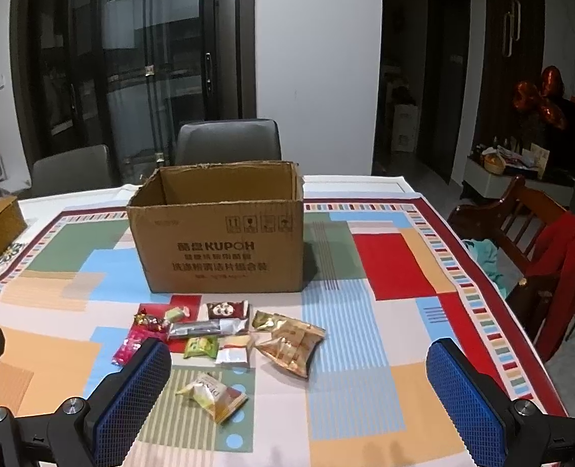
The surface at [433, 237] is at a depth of 567 millimeters.
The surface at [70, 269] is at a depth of 496 millimeters.
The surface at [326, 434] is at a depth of 263 millimeters.
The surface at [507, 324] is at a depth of 362 millimeters.
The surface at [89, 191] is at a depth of 839 millimeters.
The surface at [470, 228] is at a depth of 799 millimeters.
